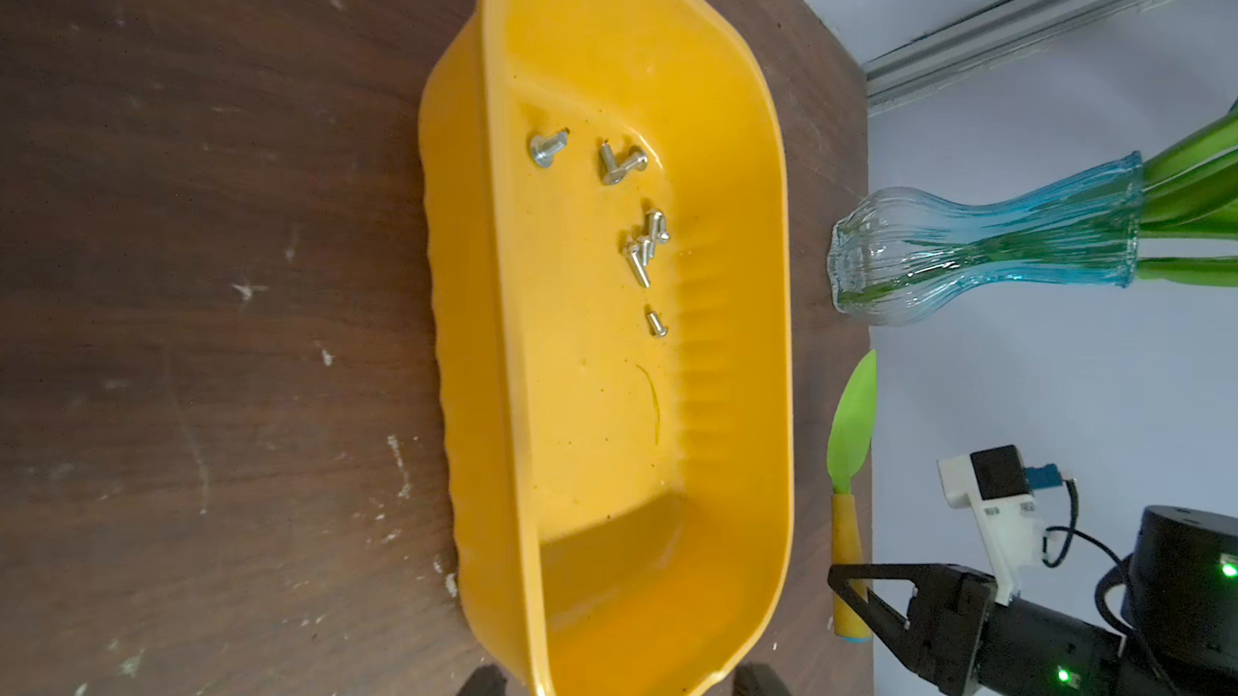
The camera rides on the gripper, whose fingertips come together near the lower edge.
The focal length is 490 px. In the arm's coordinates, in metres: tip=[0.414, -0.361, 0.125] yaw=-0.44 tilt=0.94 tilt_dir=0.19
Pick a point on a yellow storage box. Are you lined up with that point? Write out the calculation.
Yellow storage box: at (736, 405)
Where the gripper would land if lowered straight down: (382, 578)
Error right in the image ≈ 0.162 m
Error up in the image ≈ 0.057 m
Image right, in the arm's axes = (cos(yaw), sin(yaw)) = (cos(-0.44), sin(-0.44)) = (0.905, -0.426)
Image up, in the arm's axes = (-sin(yaw), cos(yaw)) = (0.426, 0.905)
Move = error right × image right + error up × image up = 0.162 × (0.905, -0.426) + 0.057 × (0.426, 0.905) = (0.171, -0.017) m
Goal = tip + move = (0.414, -0.361) + (0.171, -0.017) = (0.585, -0.378) m
Length of the move = √(0.171² + (-0.017)²) = 0.172 m
Lined up (within 0.02 m)? 0.172 ≥ 0.02, so no
